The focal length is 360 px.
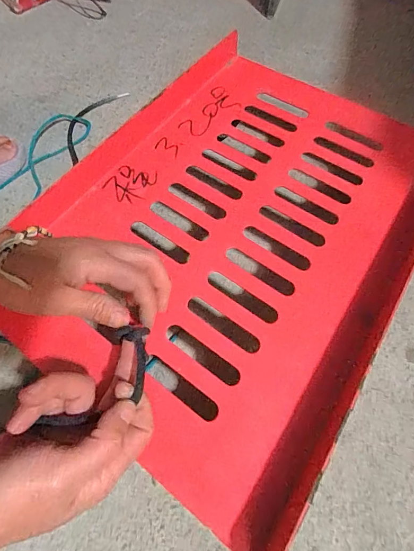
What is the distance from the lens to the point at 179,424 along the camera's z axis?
286mm

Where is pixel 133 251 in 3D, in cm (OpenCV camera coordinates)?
(-5.8, -2.1, 27.9)

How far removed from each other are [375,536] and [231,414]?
0.165 m

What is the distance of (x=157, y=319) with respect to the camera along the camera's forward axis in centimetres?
31.0

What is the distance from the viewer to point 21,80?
1.839 feet

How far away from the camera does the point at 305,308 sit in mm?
314

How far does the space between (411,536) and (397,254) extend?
229mm

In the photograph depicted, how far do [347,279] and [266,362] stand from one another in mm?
104

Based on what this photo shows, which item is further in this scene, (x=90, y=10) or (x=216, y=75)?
(x=90, y=10)

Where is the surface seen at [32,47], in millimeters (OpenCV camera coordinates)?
(-323, -423, 597)

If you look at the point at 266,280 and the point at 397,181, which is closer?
the point at 266,280

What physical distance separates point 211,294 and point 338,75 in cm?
48.2

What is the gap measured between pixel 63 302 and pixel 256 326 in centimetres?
15.6

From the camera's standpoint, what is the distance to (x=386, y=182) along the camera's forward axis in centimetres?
36.6

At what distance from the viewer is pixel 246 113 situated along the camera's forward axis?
16.24 inches

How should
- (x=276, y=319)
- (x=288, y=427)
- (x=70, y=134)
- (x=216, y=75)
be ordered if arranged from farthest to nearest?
(x=70, y=134) > (x=216, y=75) > (x=276, y=319) > (x=288, y=427)

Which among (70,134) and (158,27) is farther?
(158,27)

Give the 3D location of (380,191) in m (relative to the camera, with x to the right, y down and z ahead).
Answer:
(0.181, -0.089, 0.360)

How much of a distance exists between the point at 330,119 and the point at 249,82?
11.7cm

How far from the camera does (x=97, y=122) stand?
1.700 feet

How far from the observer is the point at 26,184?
18.80 inches

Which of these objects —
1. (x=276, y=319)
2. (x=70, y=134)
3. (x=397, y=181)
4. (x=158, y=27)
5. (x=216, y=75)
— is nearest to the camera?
(x=276, y=319)

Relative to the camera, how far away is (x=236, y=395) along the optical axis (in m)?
0.291
